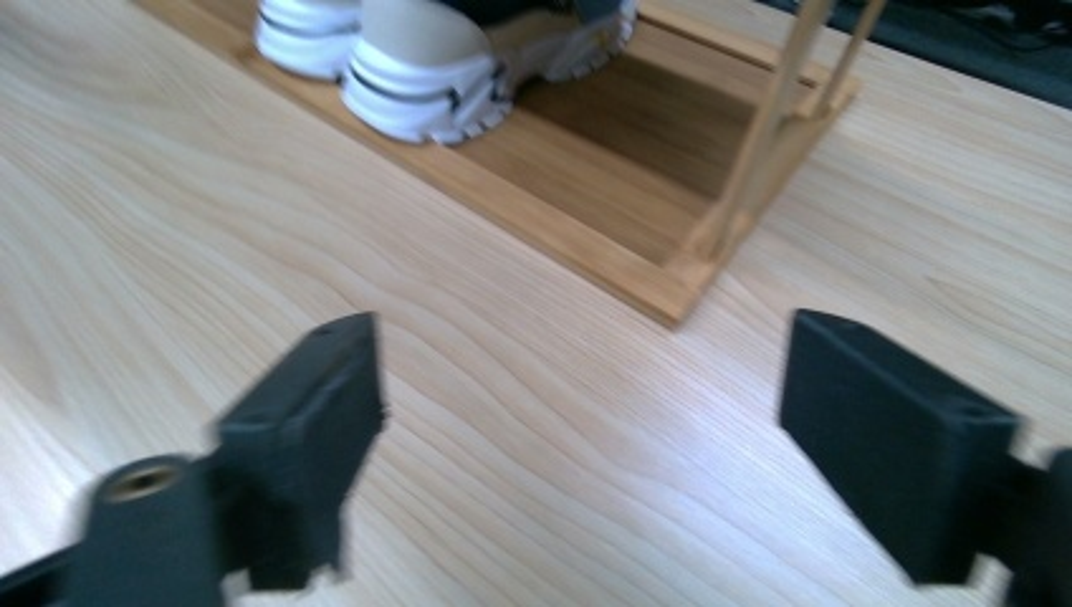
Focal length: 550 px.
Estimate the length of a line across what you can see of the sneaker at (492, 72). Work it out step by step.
Real size ≈ 14.5 cm
Edge pixels: (345, 72), (587, 72)
Size in the image = 587 − 345 = 242 px
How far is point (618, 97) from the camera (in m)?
0.33
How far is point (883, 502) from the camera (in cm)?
7.4
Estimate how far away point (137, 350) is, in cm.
23.4
